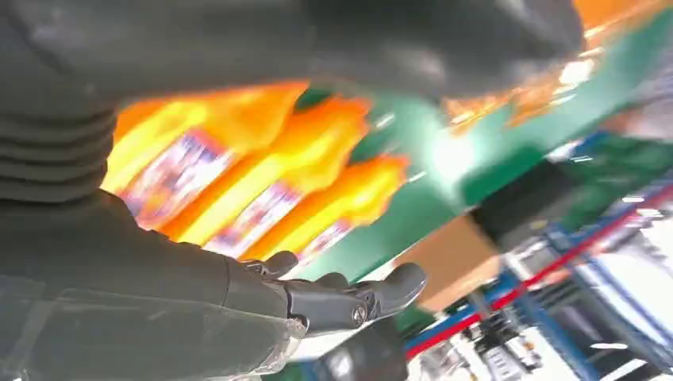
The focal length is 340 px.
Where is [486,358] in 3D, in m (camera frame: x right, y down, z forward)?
(1.353, 1.498, 3.072)

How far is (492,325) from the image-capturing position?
320.3cm

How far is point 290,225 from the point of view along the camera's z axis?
38.8cm

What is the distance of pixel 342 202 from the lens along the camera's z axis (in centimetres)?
39.2

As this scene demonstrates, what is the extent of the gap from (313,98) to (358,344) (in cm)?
170.2

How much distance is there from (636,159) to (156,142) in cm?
322.2

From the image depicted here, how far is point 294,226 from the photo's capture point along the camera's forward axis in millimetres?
388

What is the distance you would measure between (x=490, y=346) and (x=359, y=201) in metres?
3.364

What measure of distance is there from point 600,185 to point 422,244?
2406mm

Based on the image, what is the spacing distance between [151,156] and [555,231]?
9.390 feet

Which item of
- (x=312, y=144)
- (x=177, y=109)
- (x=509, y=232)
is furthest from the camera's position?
(x=509, y=232)

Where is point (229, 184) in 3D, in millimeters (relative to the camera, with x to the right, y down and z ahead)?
(-90, -7, 290)

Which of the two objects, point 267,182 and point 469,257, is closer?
point 267,182

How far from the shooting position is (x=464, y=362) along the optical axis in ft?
10.533

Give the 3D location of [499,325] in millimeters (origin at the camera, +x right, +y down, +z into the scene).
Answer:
(1526, 1245, 3181)

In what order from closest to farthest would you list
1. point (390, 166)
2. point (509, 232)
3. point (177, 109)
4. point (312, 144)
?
point (177, 109)
point (312, 144)
point (390, 166)
point (509, 232)

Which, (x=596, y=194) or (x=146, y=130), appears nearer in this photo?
(x=146, y=130)

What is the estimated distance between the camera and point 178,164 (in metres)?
0.232

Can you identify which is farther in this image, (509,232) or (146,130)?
(509,232)

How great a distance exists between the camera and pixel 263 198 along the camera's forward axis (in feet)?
1.011

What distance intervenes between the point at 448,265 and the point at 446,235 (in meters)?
0.068

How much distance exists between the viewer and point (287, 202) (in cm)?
32.5

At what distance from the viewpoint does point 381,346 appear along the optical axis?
1781 mm
